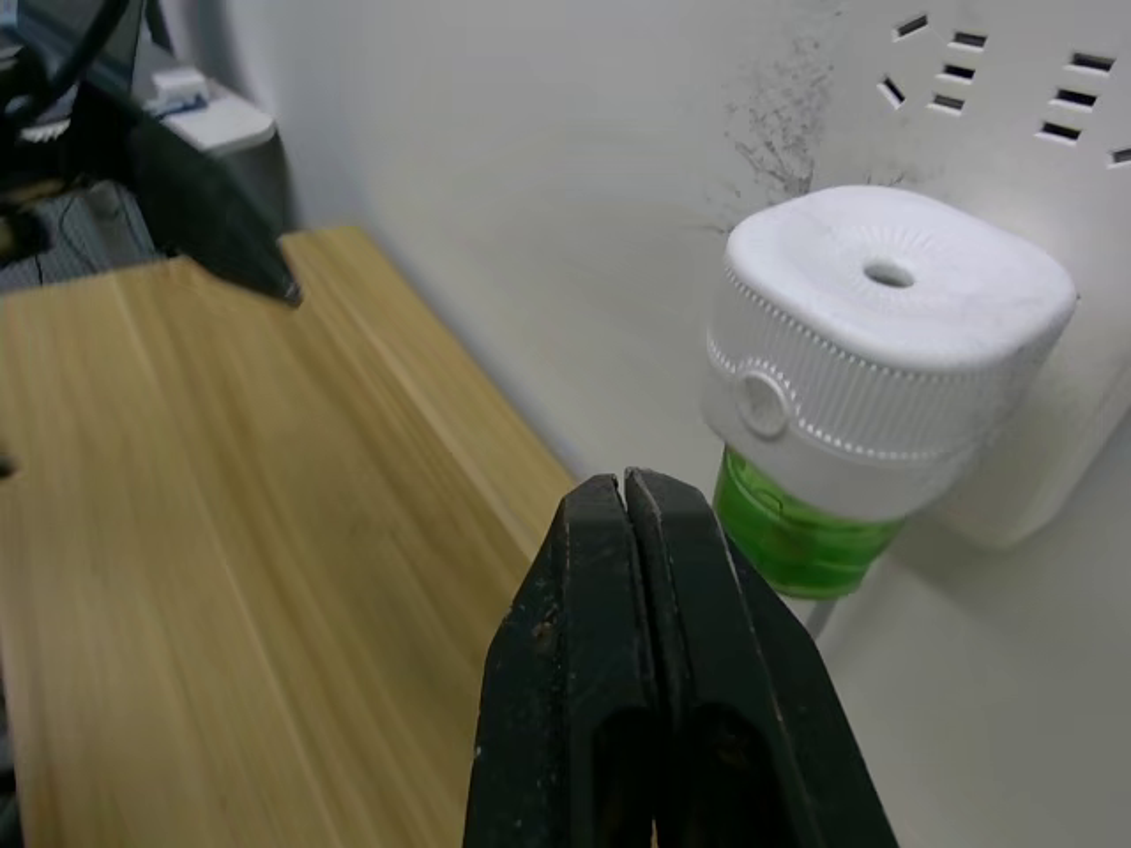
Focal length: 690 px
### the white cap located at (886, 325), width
~0.058 m

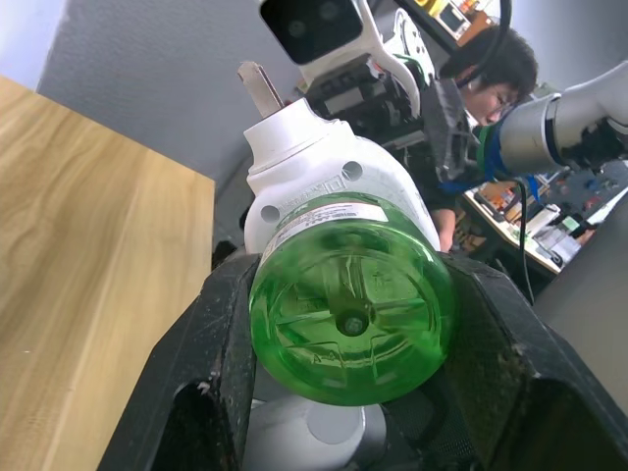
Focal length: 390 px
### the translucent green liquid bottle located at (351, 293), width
~0.042 m

